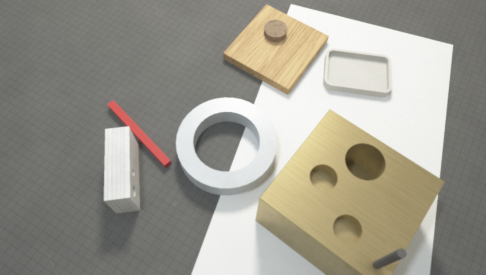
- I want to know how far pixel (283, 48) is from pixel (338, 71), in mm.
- 79 millimeters
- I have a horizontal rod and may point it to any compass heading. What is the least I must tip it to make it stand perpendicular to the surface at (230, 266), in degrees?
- 90 deg
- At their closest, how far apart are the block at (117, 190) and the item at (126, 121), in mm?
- 5 millimeters
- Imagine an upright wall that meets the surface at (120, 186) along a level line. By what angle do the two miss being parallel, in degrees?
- 90 deg
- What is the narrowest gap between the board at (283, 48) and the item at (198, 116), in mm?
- 50 millimeters
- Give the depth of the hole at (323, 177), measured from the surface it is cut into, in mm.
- 13 millimeters
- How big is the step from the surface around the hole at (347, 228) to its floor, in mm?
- 12 millimeters
